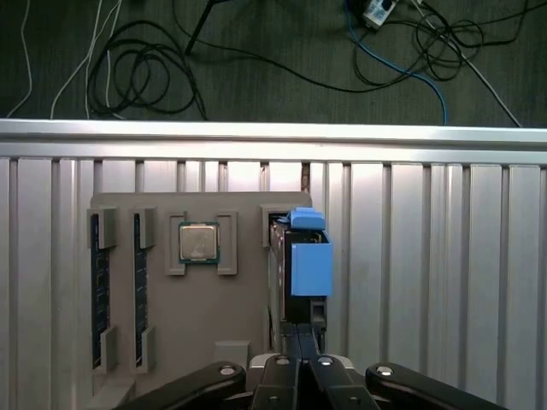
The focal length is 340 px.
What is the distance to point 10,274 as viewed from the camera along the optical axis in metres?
0.32

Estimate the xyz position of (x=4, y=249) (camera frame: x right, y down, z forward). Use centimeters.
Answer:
(-25.6, 3.8, 31.8)

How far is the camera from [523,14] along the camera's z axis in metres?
1.17

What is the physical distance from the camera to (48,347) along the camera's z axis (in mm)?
322

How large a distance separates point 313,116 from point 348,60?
23.2 centimetres

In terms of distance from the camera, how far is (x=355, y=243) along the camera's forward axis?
1.082ft

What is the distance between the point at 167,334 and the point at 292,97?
0.99 metres

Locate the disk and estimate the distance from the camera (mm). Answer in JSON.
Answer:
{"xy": [301, 267], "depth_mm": 167}

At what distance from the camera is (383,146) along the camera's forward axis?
331 mm

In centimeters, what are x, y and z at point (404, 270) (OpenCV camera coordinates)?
(12.9, 6.0, 33.1)

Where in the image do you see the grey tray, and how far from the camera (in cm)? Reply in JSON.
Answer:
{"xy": [240, 328], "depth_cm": 32.0}

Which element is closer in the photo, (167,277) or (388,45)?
(167,277)

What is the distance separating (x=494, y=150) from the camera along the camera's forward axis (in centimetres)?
33.5

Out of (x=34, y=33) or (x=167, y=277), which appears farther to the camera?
(x=34, y=33)

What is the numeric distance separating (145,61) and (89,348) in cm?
108.1

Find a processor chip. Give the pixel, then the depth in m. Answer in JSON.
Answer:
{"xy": [198, 243], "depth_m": 0.305}

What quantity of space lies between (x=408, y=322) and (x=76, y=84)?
127.8 centimetres

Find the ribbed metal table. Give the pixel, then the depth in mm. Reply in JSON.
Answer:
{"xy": [427, 257], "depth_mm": 332}

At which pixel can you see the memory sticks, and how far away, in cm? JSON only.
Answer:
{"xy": [99, 291], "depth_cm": 29.7}

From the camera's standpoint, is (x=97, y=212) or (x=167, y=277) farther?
(x=167, y=277)

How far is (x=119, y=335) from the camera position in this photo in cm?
31.5

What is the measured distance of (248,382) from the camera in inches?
4.13
